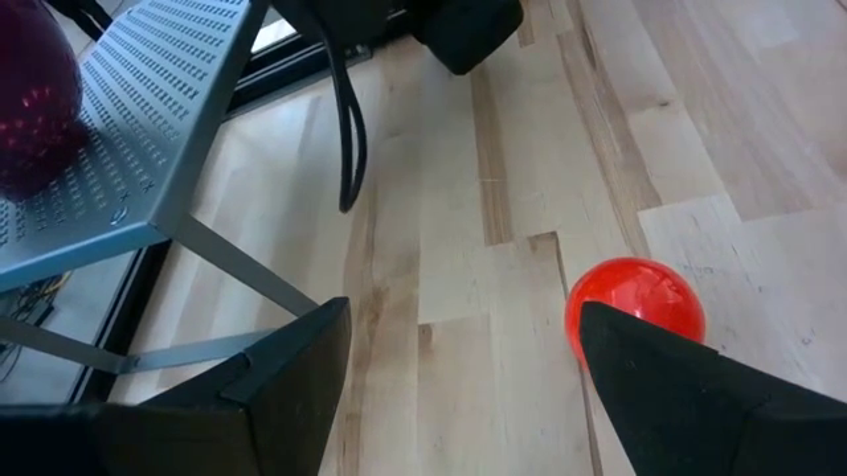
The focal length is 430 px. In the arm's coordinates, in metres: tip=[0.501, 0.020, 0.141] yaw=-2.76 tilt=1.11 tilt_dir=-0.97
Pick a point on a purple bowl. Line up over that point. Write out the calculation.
Purple bowl: at (43, 131)
Going straight down, the gripper lands at: (557, 442)
Error right in the picture ≈ -0.209 m
Error up in the picture ≈ 0.134 m
Picture right, in the arm's axes = (cos(yaw), sin(yaw)) = (cos(-2.76), sin(-2.76)) = (-0.928, -0.372)
Picture up, in the arm's axes = (-sin(yaw), cos(yaw)) = (0.372, -0.928)
Move = error right × picture right + error up × picture up = -0.209 × (-0.928, -0.372) + 0.134 × (0.372, -0.928) = (0.244, -0.047) m
New position = tip + move = (0.501, 0.020) + (0.244, -0.047) = (0.745, -0.027) m
Length of the move = √(0.244² + (-0.047)²) = 0.248 m
Already lined up (within 0.02 m)? 0.248 ≥ 0.02, so no
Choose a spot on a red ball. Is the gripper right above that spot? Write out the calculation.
Red ball: at (630, 283)
Going straight down, the gripper lands at: (557, 442)
Error right in the picture ≈ 0.047 m
Error up in the picture ≈ 0.044 m
Picture right, in the arm's axes = (cos(yaw), sin(yaw)) = (cos(-2.76), sin(-2.76)) = (-0.928, -0.372)
Picture up, in the arm's axes = (-sin(yaw), cos(yaw)) = (0.372, -0.928)
Move = error right × picture right + error up × picture up = 0.047 × (-0.928, -0.372) + 0.044 × (0.372, -0.928) = (-0.027, -0.058) m
New position = tip + move = (0.501, 0.020) + (-0.027, -0.058) = (0.474, -0.038) m
Length of the move = √((-0.027)² + (-0.058)²) = 0.064 m
Lined up (within 0.02 m)? 0.064 ≥ 0.02, so no
